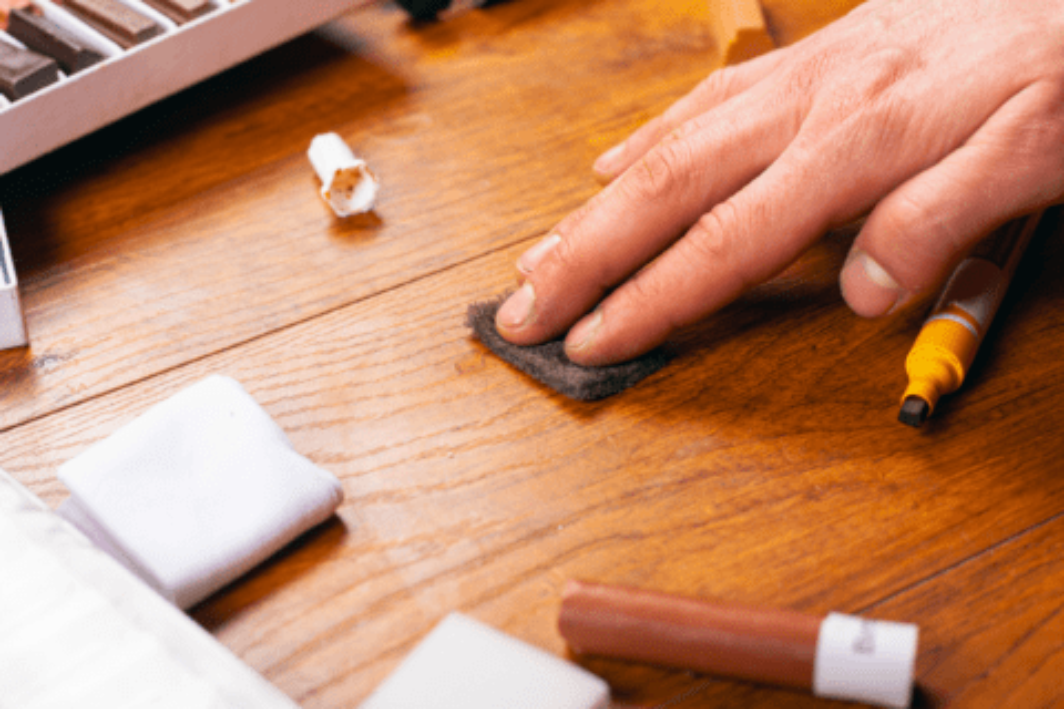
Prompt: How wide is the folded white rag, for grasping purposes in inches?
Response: approx. 2.6 inches

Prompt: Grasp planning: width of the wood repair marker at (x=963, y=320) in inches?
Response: approx. 0.6 inches

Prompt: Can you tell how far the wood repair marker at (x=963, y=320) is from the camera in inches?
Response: approx. 14.8 inches

